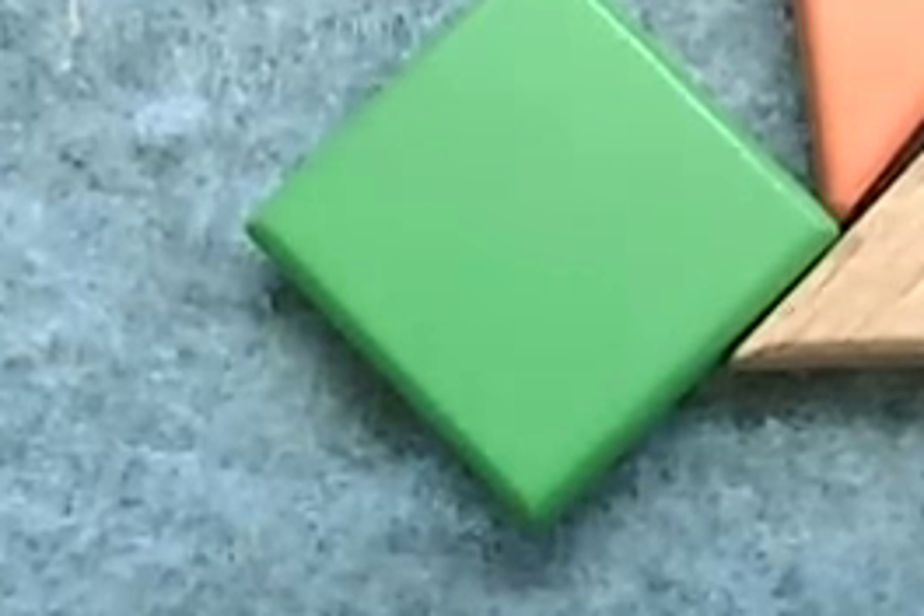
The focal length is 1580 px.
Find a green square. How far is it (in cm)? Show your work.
Pixel: (537, 229)
Endpoints: (392, 380), (692, 81)
Size in the image = sqrt((692 - 392)^2 + (380 - 81)^2) = 424 px
Real size ≈ 3.5 cm
Distance from the camera = focal length * real size / size in the image = 1580 * 3.5 / 424 = 13.0 cm
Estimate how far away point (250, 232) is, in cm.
13.0
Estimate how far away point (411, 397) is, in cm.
12.8
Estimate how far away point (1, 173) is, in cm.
13.9
